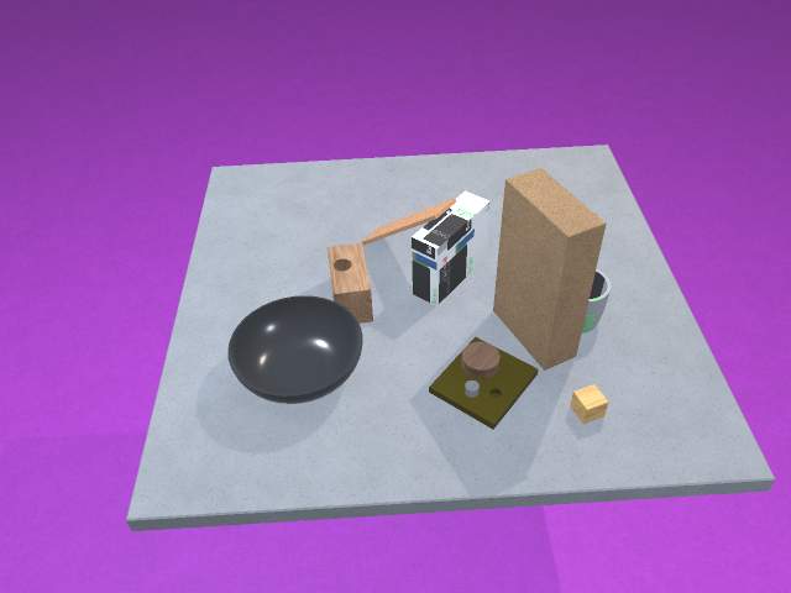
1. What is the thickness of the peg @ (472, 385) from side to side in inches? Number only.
0.7
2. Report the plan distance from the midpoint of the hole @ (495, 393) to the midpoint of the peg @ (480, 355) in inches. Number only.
2.1
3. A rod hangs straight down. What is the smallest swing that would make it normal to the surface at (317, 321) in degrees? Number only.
49
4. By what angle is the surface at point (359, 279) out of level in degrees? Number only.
0
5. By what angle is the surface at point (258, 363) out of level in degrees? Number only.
34
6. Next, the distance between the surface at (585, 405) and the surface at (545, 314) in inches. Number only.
5.0
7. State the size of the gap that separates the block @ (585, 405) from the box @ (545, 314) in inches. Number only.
2.6
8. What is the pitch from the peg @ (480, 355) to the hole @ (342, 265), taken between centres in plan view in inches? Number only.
9.7
